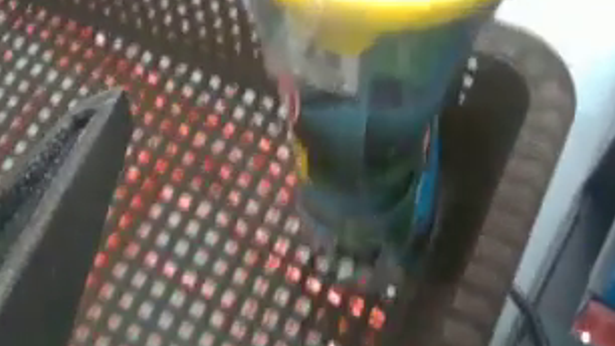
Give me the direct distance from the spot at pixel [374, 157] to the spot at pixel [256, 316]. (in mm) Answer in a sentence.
The spot at pixel [256, 316] lies at a distance from the spot at pixel [374, 157] of about 171mm.
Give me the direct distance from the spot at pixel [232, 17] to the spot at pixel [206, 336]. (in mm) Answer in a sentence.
The spot at pixel [206, 336] lies at a distance from the spot at pixel [232, 17] of about 156mm.
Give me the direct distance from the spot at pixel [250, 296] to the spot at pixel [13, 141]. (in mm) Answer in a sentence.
The spot at pixel [13, 141] lies at a distance from the spot at pixel [250, 296] of about 159mm.
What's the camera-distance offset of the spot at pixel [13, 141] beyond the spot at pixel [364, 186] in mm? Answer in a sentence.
The spot at pixel [13, 141] is farther from the camera than the spot at pixel [364, 186] by 180mm.
